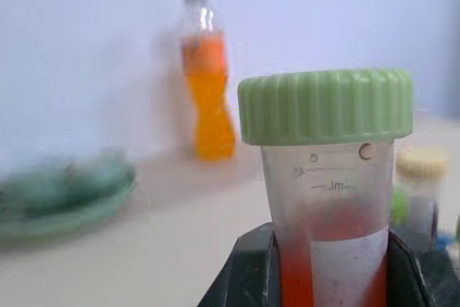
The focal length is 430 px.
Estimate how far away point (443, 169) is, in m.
0.289
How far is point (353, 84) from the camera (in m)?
0.072
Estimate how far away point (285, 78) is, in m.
0.074
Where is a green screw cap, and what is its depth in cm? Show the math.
Pixel: (314, 108)
Edge pixels: (239, 112), (412, 102)
Span in pixels = √((412 - 239)² + (112 - 102)²) = 173 px
True span ≈ 3.2 cm
Distance = focal length · true span / span in pixels = 430 · 3.2 / 173 = 8.0 cm
